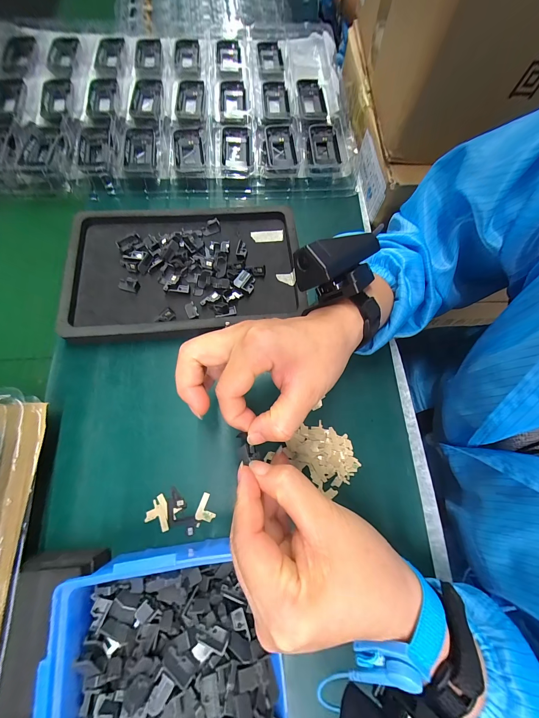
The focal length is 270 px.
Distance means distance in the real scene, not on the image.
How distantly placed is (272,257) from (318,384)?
200mm

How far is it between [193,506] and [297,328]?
182 millimetres

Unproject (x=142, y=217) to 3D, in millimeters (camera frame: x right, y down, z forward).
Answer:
(-143, -159, 304)

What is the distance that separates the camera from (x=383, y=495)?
9.69 inches

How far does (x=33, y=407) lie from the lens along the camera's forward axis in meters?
0.23

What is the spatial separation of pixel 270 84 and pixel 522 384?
0.49 metres

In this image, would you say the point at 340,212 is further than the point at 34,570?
Yes

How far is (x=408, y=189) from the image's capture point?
30.0 cm

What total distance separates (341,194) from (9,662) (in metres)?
0.53

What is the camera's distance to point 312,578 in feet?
0.42

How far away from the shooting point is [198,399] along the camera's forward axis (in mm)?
177

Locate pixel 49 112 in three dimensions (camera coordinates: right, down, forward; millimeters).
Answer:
(-280, -314, 344)

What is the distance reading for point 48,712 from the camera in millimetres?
147

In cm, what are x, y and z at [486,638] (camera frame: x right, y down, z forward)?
(13.2, 17.1, 16.5)

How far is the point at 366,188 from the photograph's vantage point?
355 millimetres

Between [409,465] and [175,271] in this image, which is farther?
[175,271]

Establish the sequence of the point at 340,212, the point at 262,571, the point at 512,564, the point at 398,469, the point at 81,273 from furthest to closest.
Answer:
1. the point at 340,212
2. the point at 81,273
3. the point at 398,469
4. the point at 512,564
5. the point at 262,571

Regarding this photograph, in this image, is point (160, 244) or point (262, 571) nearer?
point (262, 571)

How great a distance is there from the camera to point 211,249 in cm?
29.8

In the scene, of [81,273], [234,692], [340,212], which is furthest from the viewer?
[340,212]

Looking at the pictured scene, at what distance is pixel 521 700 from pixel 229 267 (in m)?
0.37

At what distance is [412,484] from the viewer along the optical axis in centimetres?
25.0

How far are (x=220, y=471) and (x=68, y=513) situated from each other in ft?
0.42
